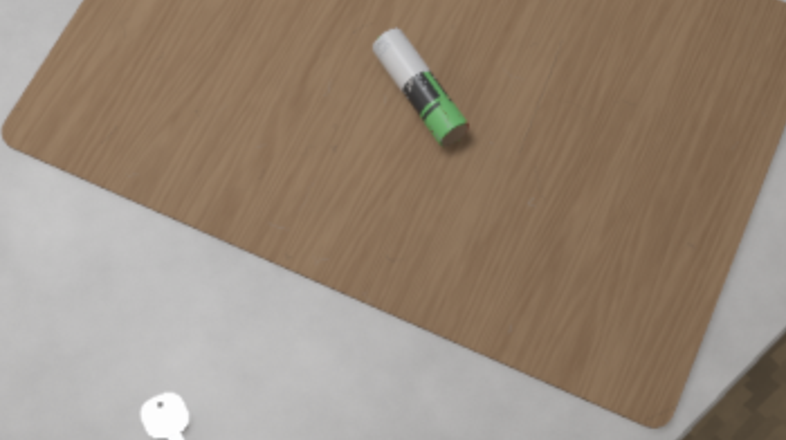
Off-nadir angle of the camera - 24 deg
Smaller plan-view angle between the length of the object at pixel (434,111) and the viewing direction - 35 deg
